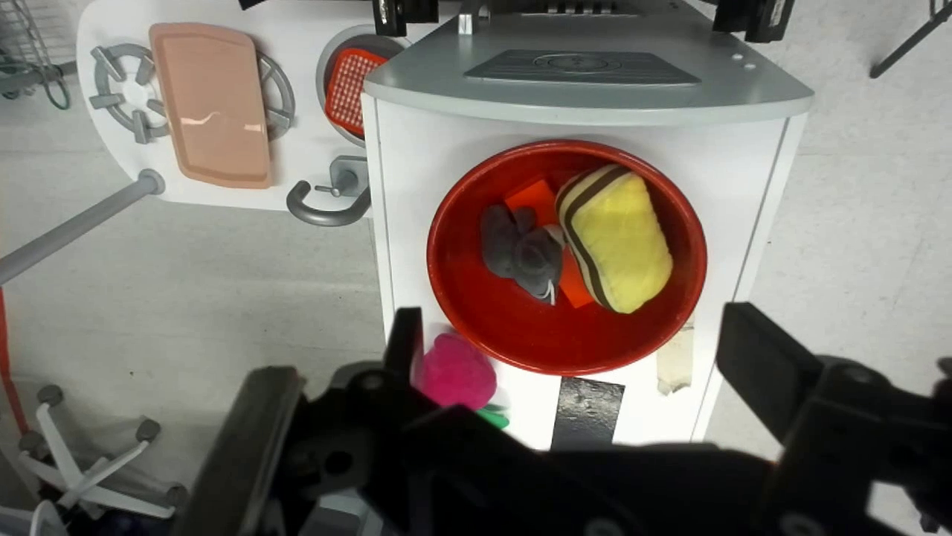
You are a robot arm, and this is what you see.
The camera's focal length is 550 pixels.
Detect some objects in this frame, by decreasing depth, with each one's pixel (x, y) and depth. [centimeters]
white office chair base: [79, 487], 210.6 cm
red mesh basket: [343, 107], 74.5 cm
pink plush toy: [454, 371], 39.5 cm
red bowl: [514, 327], 37.1 cm
orange square block: [538, 196], 33.3 cm
gray plush mouse: [512, 247], 33.0 cm
yellow striped plush toy: [608, 219], 28.7 cm

